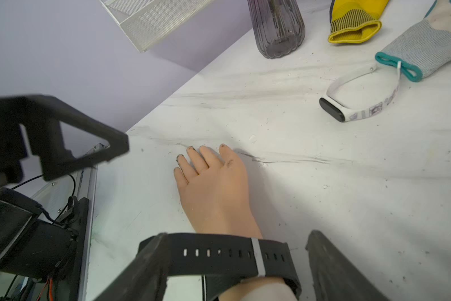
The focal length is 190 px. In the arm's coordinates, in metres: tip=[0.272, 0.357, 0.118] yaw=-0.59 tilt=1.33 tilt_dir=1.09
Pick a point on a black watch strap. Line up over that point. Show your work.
Black watch strap: pixel (229, 259)
Spot straight below the gripper: (262, 265)
Error right in the picture ≈ -0.015 m
Error up in the picture ≈ 0.001 m
Picture right, in the arm's axes = (cos(yaw), sin(yaw)) = (cos(-0.59), sin(-0.59)) = (0.831, -0.556)
Picture up, in the arm's axes = (-sin(yaw), cos(yaw)) = (0.556, 0.831)
Move = error right × picture right + error up × picture up = -0.015 × (0.831, -0.556) + 0.001 × (0.556, 0.831) = (-0.012, 0.009) m
New position = tip + move = (0.272, 0.357) + (-0.012, 0.009) = (0.260, 0.366) m
Length of the move = √((-0.012)² + 0.009²) = 0.015 m
Lined up already (within 0.02 m)? 0.015 < 0.02, so yes
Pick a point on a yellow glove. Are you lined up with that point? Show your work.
Yellow glove: pixel (359, 4)
Spot straight below the gripper: (262, 265)
Error right in the picture ≈ 0.216 m
Error up in the picture ≈ 0.370 m
Picture right, in the arm's axes = (cos(yaw), sin(yaw)) = (cos(-0.59), sin(-0.59)) = (0.831, -0.556)
Picture up, in the arm's axes = (-sin(yaw), cos(yaw)) = (0.556, 0.831)
Move = error right × picture right + error up × picture up = 0.216 × (0.831, -0.556) + 0.370 × (0.556, 0.831) = (0.385, 0.187) m
New position = tip + move = (0.272, 0.357) + (0.385, 0.187) = (0.657, 0.544) m
Length of the move = √(0.385² + 0.187²) = 0.428 m
Lined up (within 0.02 m)? 0.428 ≥ 0.02, so no
